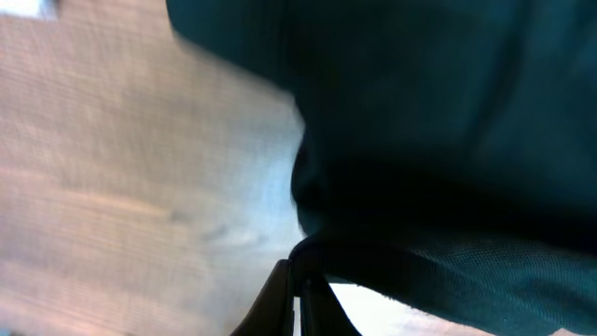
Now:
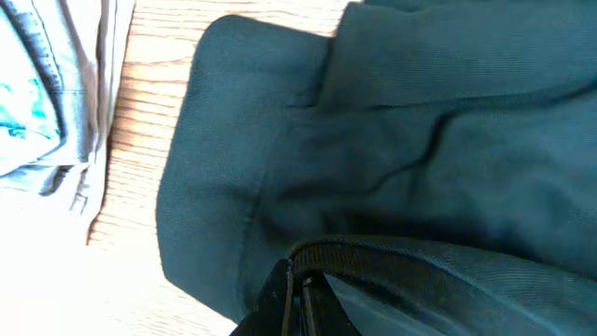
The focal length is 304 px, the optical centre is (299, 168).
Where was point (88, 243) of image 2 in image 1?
[58, 7]
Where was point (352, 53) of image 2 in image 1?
out of view
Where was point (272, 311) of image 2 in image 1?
on the gripper
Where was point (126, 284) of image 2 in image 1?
[121, 68]
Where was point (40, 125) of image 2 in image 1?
out of view
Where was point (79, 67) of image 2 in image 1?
out of view
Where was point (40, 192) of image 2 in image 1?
out of view
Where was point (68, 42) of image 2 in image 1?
out of view
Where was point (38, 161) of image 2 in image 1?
out of view
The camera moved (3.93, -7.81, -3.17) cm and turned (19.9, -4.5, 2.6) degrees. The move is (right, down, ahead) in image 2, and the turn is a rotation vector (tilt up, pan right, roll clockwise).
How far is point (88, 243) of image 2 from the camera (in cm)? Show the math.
Same point in image 1: (58, 7)
Lens distortion: small
Without the rotation = (58, 7) rotated by (-19.9, 4.5, -2.6) degrees = (112, 139)
Shift in y = 139 - 243 = -104 px
Pixels from centre = 139 - 168 = -29 px
Depth = (focal length · move down - pixels from centre · move ahead) / shift = (304 · (-7.81) - (-29) · (-3.17)) / (-104) = (-2374.24 - 91.93) / (-104) = -2466.17 / (-104) = 23.7 cm
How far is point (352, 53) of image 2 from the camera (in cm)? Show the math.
Same point in image 1: out of view, so can't triangulate
Estimated depth ≈ 16.3 cm
